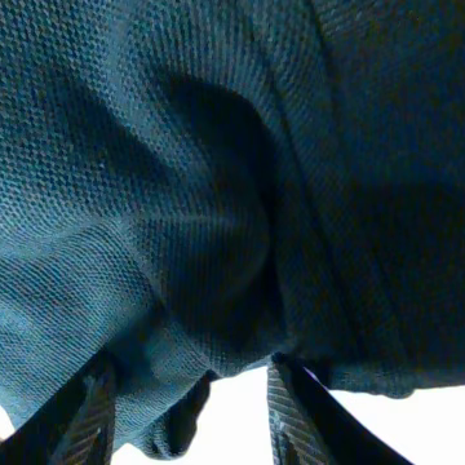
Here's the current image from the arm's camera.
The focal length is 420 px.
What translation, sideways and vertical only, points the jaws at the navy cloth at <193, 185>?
right by 0.1 centimeters, then up by 4.6 centimeters
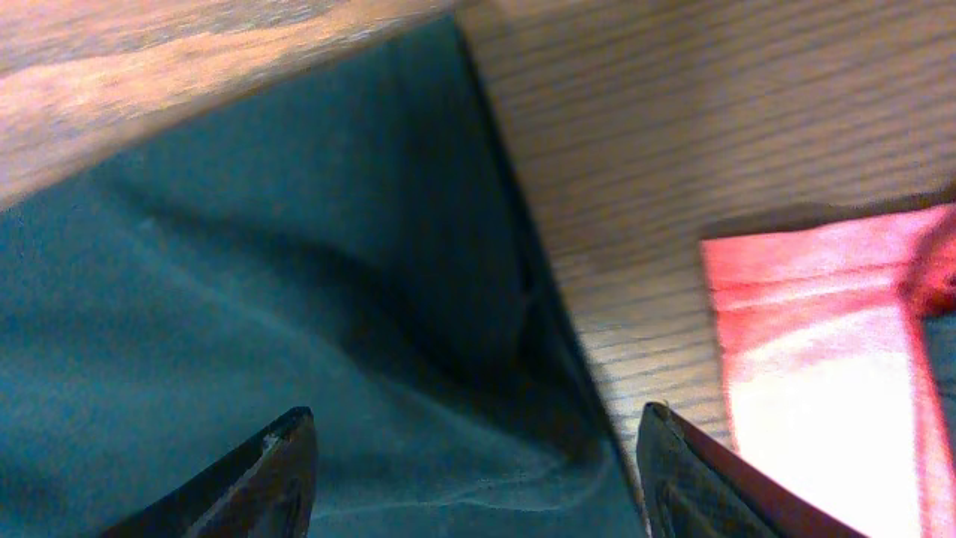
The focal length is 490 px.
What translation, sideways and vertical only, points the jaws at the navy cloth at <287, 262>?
left by 5.4 centimeters, then up by 1.5 centimeters
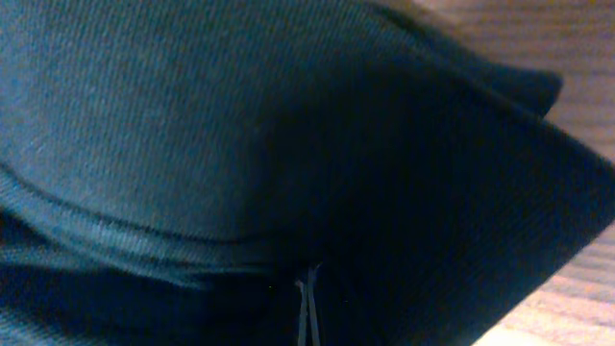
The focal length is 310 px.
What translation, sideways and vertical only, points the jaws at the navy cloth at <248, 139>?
left by 1.7 centimeters, then up by 4.1 centimeters
